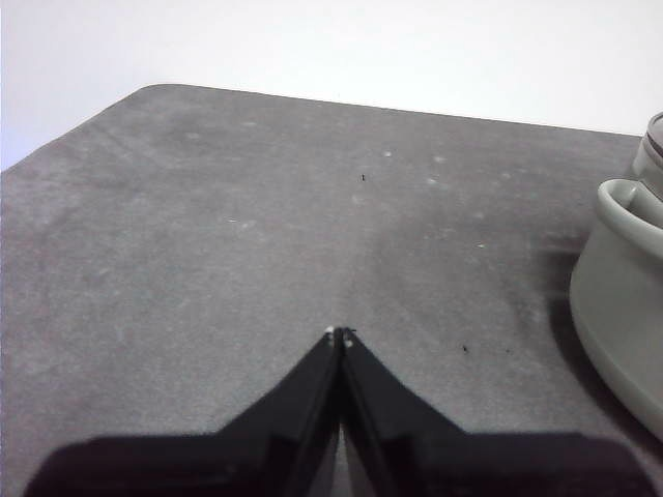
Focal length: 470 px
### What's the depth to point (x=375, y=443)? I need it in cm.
roughly 7.6 centimeters

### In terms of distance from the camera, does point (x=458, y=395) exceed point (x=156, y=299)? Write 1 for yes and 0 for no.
0

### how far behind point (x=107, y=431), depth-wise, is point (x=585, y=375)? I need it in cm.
roughly 6.3 centimeters

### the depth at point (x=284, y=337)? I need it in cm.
roughly 29.9 centimeters

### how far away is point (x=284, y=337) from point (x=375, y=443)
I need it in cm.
roughly 22.7 centimeters

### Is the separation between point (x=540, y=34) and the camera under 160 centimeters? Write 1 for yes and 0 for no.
1

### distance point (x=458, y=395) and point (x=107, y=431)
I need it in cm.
roughly 18.8 centimeters

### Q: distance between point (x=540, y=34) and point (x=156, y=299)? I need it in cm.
roughly 64.4 centimeters

